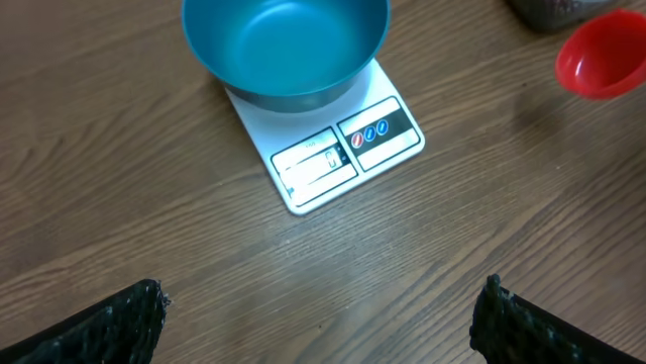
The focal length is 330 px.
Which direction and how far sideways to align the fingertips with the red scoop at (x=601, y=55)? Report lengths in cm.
22.8cm to the right
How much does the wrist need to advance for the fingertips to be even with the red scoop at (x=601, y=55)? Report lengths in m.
~0.216m
